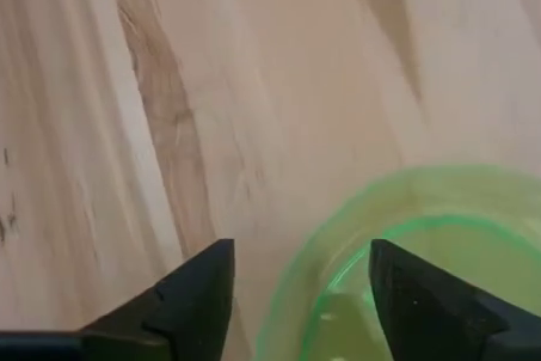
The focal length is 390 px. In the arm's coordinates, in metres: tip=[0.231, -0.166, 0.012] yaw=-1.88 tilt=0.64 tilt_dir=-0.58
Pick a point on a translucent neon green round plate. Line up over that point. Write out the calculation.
Translucent neon green round plate: at (475, 216)
Where the gripper would land: (281, 266)
Error right in the picture ≈ 0.087 m
Error up in the picture ≈ 0.023 m
Picture right, in the arm's axes = (cos(yaw), sin(yaw)) = (cos(-1.88), sin(-1.88)) = (-0.304, -0.953)
Picture up, in the arm's axes = (-sin(yaw), cos(yaw)) = (0.953, -0.304)
Move = error right * picture right + error up * picture up = 0.087 * (-0.304, -0.953) + 0.023 * (0.953, -0.304) = (-0.005, -0.090) m
Goal = tip + move = (0.231, -0.166) + (-0.005, -0.090) = (0.226, -0.256) m
Distance to move = sqrt((-0.005)^2 + (-0.090)^2) = 0.090 m
Lined up already (within 0.02 m)? 0.090 >= 0.02, so no
